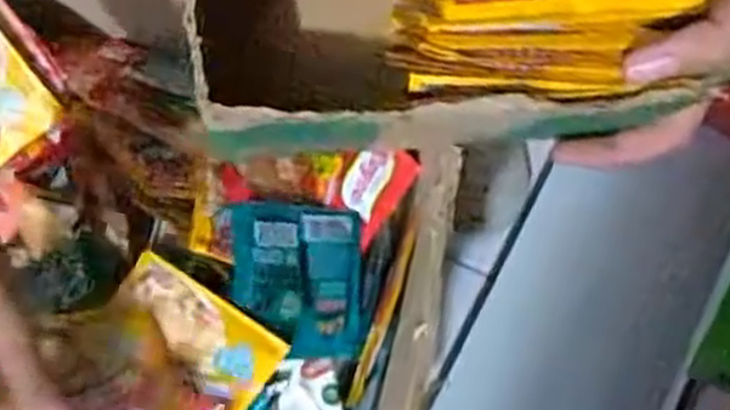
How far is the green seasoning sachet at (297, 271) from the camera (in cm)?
46.8
